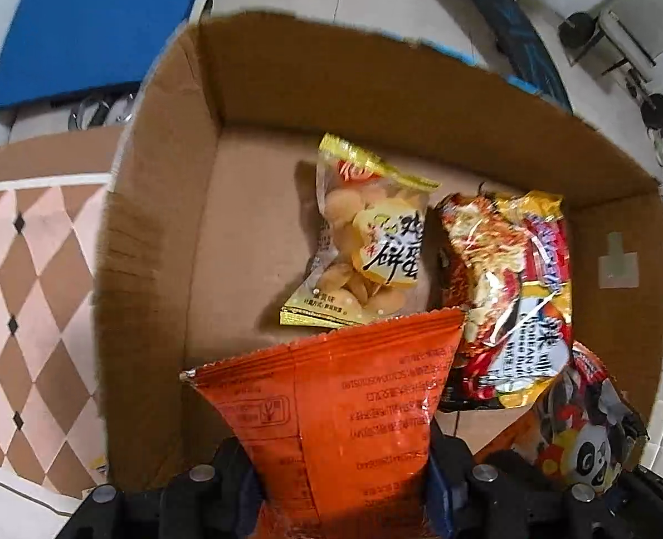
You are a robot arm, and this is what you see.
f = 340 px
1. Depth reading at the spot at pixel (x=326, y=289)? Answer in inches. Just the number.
7.4
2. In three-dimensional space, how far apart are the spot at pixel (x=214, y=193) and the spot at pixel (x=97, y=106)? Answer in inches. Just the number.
20.3
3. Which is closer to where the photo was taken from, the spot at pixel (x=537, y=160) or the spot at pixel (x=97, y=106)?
spot at pixel (x=537, y=160)
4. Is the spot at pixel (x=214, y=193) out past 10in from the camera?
Nope.
